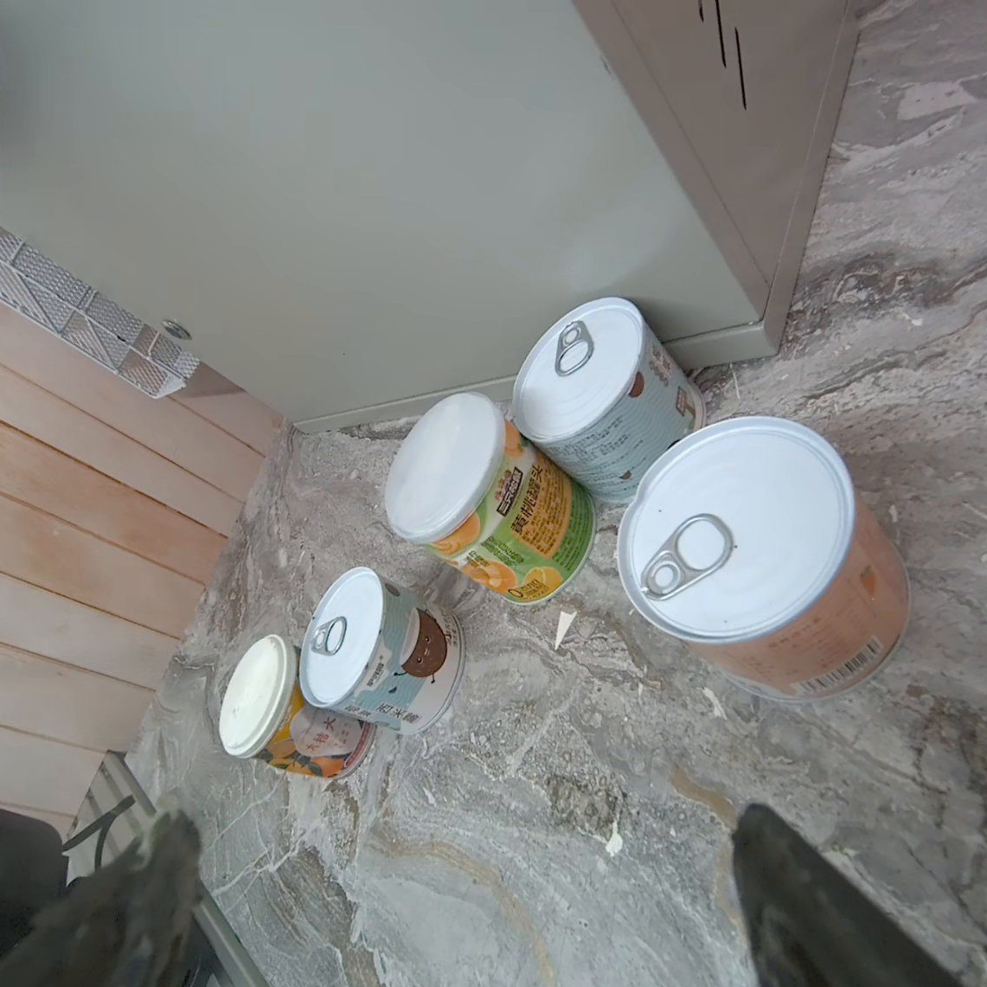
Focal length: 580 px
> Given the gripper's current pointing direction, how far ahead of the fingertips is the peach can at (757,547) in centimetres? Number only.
9.1
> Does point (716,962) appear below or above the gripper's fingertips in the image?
below
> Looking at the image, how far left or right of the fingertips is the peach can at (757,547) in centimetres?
right 9.3
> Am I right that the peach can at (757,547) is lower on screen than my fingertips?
no
